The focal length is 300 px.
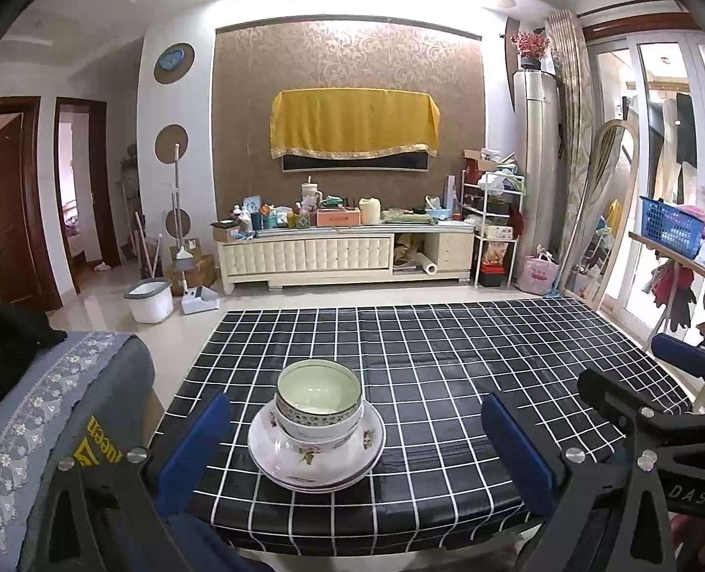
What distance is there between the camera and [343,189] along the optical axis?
206.1cm

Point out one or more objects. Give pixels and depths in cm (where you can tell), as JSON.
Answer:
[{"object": "white bucket", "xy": [149, 298], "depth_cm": 144.2}, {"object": "cream cabinet", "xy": [345, 254], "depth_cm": 190.6}, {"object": "grey-blue seat cover", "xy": [35, 404]}]

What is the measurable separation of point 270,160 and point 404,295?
133.7 centimetres

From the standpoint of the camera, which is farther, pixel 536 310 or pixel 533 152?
pixel 533 152

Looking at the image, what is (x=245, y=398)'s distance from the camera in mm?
471

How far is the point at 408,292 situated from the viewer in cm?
193.5

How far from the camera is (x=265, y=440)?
35.3cm

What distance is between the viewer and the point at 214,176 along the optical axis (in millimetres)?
1954

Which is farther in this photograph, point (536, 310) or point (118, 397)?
point (536, 310)

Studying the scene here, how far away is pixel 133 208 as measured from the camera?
2.68 meters

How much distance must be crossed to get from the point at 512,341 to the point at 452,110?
1975mm

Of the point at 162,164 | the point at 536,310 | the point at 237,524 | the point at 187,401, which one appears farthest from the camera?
the point at 162,164

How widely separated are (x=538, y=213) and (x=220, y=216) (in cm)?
238.8

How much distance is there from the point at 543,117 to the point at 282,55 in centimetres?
193.5

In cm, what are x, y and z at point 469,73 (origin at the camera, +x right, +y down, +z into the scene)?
(91.3, -170.0, 175.9)

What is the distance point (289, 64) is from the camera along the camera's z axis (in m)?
1.67

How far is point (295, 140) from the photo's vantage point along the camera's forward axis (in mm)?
1836

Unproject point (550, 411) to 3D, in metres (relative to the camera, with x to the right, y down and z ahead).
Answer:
(0.354, 0.219, 0.406)
